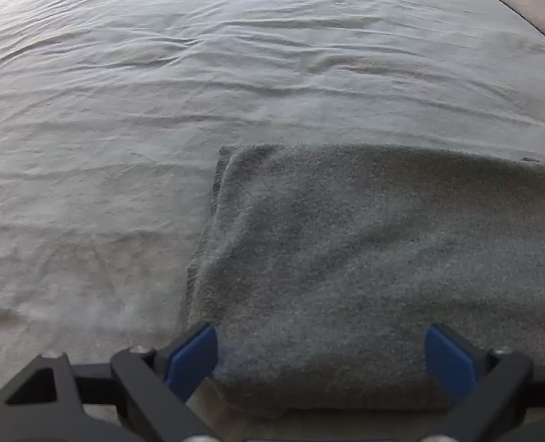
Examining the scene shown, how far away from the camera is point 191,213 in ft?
0.753

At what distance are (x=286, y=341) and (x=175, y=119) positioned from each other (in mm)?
206

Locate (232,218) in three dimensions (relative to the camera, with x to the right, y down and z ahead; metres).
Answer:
(-0.021, -0.001, 0.209)

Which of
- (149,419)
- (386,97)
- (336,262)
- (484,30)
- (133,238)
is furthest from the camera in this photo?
(484,30)

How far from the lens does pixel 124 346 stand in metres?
0.171

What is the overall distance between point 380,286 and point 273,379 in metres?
0.064

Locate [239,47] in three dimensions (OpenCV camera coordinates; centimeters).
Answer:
(-3.8, -18.4, 40.4)

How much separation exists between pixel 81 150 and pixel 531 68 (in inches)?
20.84

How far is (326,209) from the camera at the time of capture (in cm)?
20.9

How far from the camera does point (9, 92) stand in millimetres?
350

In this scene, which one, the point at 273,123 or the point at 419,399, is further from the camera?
the point at 273,123

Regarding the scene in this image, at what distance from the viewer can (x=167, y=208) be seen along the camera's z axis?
0.232 meters

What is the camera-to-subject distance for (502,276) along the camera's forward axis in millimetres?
182

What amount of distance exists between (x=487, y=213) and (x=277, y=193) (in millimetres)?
125

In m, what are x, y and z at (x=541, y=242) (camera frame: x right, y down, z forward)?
(0.159, 0.012, 0.204)

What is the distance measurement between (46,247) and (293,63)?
0.924 feet

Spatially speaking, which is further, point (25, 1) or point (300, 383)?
point (25, 1)

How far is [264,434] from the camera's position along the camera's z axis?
0.477 ft

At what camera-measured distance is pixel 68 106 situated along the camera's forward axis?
0.322 meters

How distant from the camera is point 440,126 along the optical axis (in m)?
0.309

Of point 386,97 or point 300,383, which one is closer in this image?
point 300,383

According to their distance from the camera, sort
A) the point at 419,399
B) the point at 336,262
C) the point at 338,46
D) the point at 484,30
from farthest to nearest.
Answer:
the point at 484,30
the point at 338,46
the point at 336,262
the point at 419,399

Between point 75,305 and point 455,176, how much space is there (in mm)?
228
